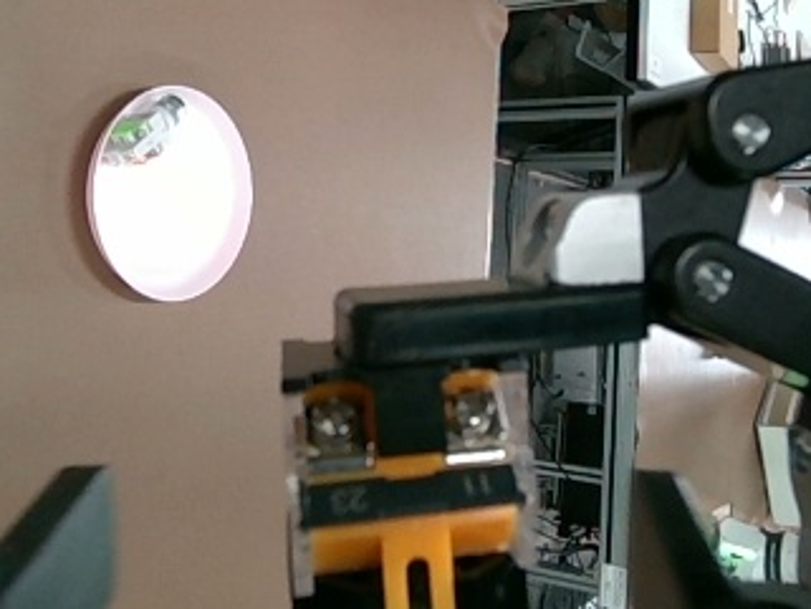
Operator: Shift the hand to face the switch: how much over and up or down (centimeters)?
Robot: The offset is 0.7 centimetres to the right and 2.0 centimetres up.
